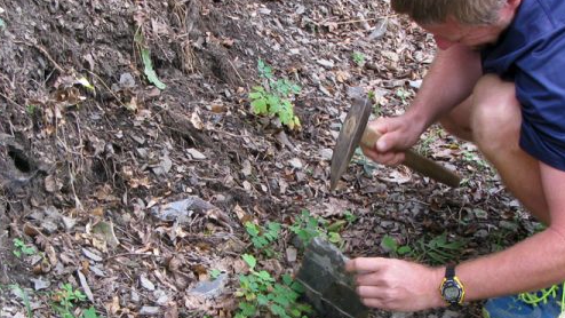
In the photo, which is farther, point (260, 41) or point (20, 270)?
point (260, 41)

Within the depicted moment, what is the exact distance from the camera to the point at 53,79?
381 cm

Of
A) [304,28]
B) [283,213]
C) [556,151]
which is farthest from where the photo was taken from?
[304,28]

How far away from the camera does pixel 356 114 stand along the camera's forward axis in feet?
11.8

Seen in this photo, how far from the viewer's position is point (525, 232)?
3.99m

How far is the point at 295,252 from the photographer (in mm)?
3818

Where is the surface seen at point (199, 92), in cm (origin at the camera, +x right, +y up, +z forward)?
(-41, 33, 426)

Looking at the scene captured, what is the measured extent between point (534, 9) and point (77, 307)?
6.59 feet

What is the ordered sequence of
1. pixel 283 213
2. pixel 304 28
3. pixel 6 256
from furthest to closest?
pixel 304 28 → pixel 283 213 → pixel 6 256

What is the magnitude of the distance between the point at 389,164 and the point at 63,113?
56.5 inches

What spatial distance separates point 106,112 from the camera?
391 centimetres

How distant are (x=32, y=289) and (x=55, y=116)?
788 millimetres

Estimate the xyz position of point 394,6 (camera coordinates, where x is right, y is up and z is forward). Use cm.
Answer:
(37, 51, 284)

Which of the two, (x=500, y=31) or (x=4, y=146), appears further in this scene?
(x=4, y=146)

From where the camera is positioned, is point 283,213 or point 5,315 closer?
point 5,315

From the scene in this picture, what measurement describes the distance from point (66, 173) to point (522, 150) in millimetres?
1880

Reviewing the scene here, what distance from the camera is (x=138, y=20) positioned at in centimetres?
413

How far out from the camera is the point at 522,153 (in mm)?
3120

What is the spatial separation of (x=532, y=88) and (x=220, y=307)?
1512 millimetres

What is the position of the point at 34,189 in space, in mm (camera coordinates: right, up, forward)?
(-1026, -126, 3565)

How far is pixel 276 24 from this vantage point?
4.88m

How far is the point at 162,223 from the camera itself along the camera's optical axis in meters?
3.78

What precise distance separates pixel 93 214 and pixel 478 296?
1646mm
